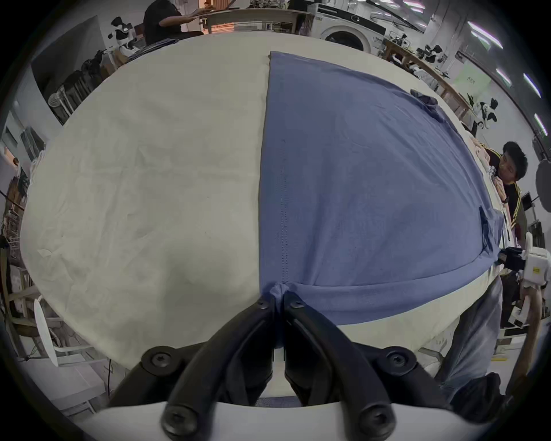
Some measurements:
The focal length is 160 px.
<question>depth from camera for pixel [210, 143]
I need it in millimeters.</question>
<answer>About 141 millimeters</answer>
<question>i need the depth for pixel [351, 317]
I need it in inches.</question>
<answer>About 5.8 inches</answer>
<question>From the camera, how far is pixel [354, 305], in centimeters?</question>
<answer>About 15.0 centimeters</answer>
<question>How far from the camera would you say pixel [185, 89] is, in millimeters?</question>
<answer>About 167 millimeters</answer>
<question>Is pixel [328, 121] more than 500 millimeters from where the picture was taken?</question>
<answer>No</answer>
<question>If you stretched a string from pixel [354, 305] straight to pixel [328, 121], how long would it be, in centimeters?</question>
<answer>About 23.3 centimeters</answer>
